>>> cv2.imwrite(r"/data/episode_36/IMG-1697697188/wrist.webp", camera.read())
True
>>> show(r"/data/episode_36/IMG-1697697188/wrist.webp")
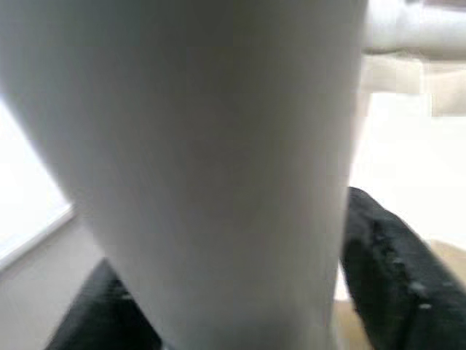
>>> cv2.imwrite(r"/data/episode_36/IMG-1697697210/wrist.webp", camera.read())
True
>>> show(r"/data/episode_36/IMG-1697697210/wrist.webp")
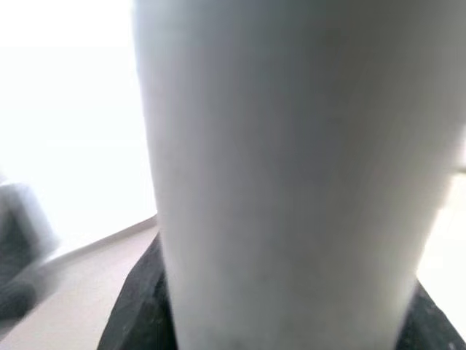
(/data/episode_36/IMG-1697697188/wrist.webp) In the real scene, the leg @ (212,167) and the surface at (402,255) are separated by 0.047 m, point to point.
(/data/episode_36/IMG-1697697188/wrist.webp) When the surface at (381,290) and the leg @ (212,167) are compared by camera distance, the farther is the surface at (381,290).
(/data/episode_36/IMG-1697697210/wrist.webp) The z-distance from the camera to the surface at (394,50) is 0.033 m.
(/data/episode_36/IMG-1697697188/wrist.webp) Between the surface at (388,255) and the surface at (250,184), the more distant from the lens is the surface at (388,255).
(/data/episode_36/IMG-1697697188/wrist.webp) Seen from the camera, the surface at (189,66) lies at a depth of 0.029 m.
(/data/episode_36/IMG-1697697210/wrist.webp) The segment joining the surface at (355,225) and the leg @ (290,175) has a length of 0.012 m.
